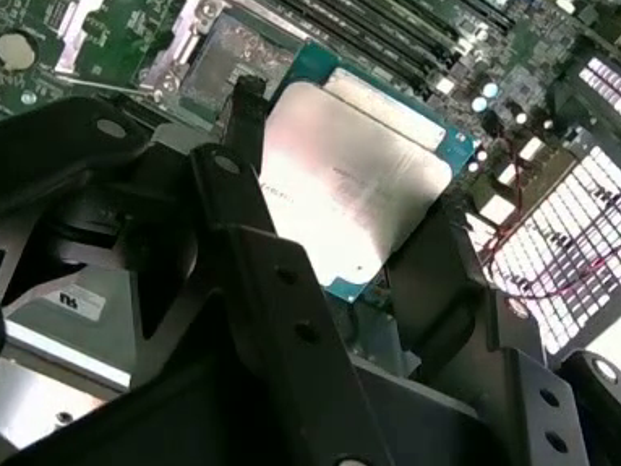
Camera-wise, the cpu at pixel (357, 184) or the spot at pixel (417, 10), which is closer? Tell me briefly. -> That's the cpu at pixel (357, 184).
Camera-wise, the spot at pixel (62, 56) or the spot at pixel (344, 414), which is closer? Tell me briefly. -> That's the spot at pixel (344, 414).
Camera-wise, the spot at pixel (519, 257) or the spot at pixel (453, 229), which is closer? Tell me briefly. -> That's the spot at pixel (453, 229).
Camera-wise, the spot at pixel (80, 91) or the spot at pixel (214, 445), which is closer? Tell me briefly. -> That's the spot at pixel (214, 445).
what's the real distance the cpu at pixel (357, 184) to the spot at pixel (453, 229)
Use centimetres. Tell me briefly. -> Roughly 2.3 cm in a straight line.
Distance, the spot at pixel (80, 91) to the spot at pixel (519, 257), in centimetres? Tell me briefly. -> 25.4 cm
